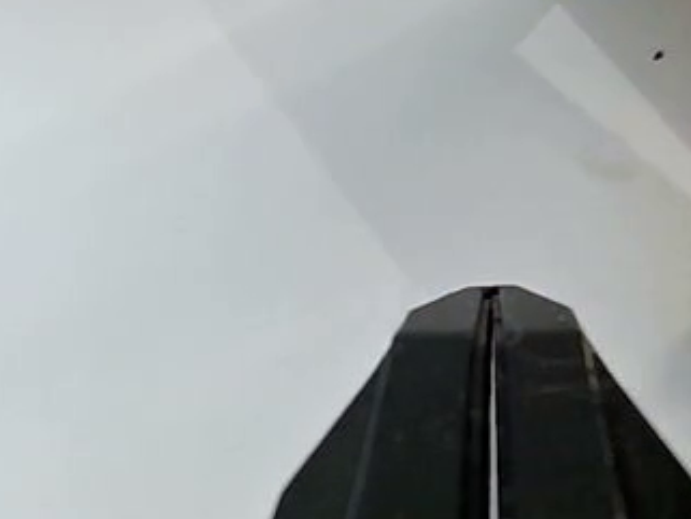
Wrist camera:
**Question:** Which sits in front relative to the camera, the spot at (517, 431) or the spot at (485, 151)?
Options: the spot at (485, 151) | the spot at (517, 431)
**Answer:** the spot at (517, 431)

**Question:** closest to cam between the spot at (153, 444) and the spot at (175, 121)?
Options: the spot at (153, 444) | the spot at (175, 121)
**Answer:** the spot at (153, 444)

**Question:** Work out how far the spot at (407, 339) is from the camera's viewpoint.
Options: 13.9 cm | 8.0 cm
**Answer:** 8.0 cm

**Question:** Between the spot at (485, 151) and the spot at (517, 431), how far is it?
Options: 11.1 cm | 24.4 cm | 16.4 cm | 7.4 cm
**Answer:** 7.4 cm

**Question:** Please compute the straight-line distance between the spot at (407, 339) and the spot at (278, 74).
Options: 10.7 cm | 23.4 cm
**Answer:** 10.7 cm

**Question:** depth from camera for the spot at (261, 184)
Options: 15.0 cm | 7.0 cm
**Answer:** 15.0 cm

